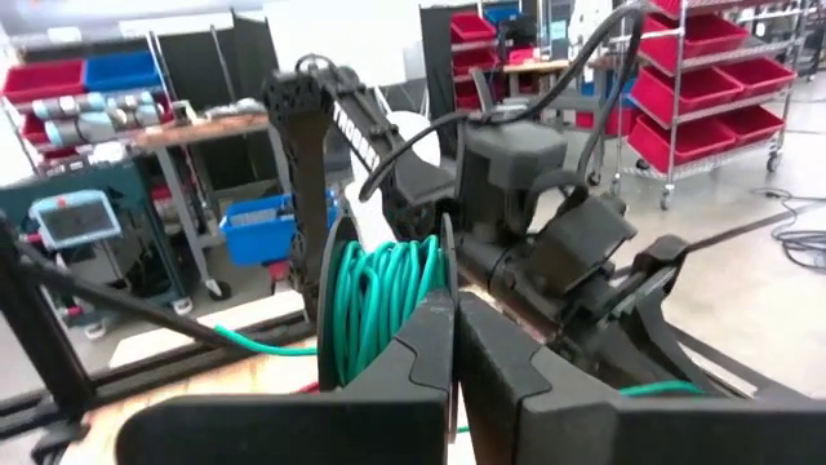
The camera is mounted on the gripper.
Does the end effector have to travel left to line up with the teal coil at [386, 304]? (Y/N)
Y.

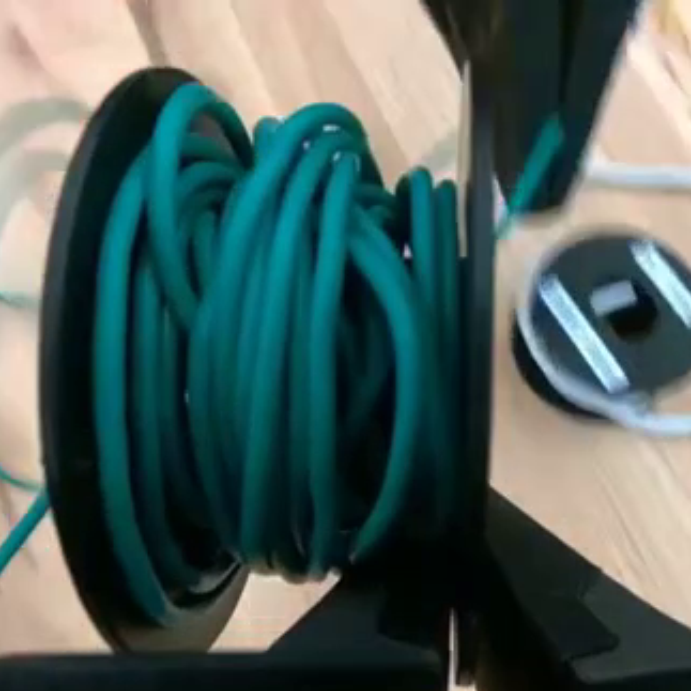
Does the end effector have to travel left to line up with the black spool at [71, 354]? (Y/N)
Y.

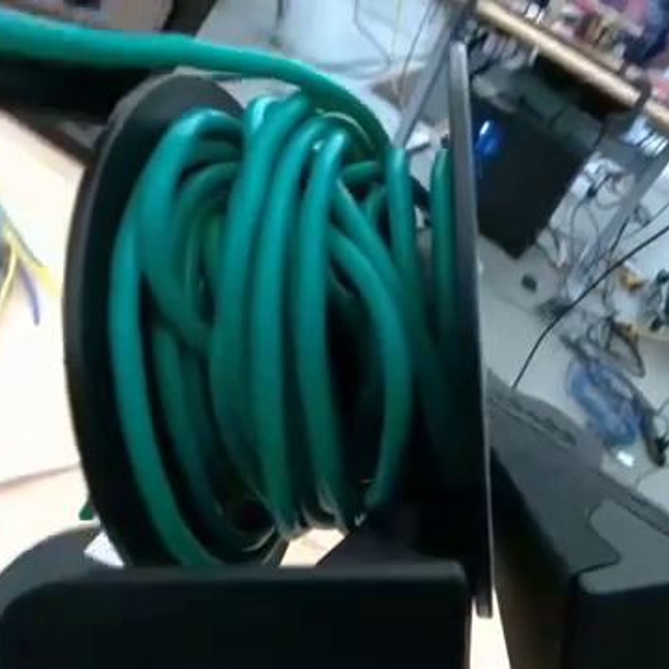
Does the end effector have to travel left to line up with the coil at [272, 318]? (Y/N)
Y.

